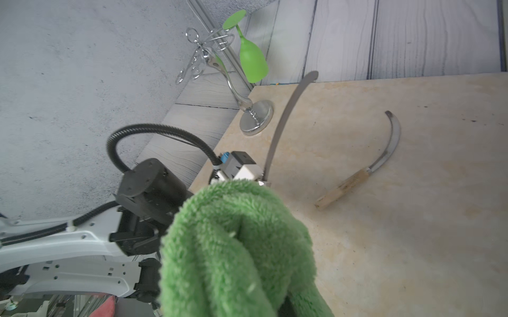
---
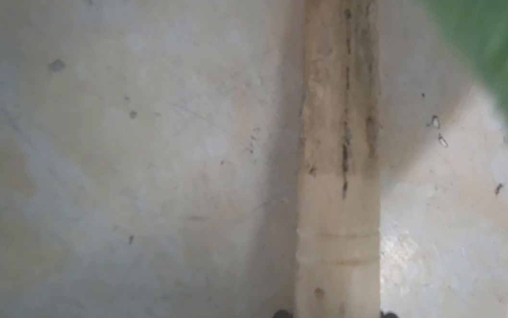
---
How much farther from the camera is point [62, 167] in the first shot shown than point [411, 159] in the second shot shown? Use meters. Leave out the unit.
0.422

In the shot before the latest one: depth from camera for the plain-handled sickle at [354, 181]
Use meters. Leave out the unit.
0.378

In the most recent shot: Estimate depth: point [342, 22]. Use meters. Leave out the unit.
0.078

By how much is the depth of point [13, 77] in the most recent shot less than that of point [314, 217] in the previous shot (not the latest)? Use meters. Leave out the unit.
0.317

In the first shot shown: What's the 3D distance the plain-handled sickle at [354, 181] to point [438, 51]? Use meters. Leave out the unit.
0.313

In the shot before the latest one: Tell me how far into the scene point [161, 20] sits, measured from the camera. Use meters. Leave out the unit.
0.583

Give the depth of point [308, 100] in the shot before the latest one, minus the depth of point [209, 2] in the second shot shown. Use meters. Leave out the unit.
0.489

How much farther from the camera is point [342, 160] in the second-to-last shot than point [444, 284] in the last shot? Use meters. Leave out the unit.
0.328

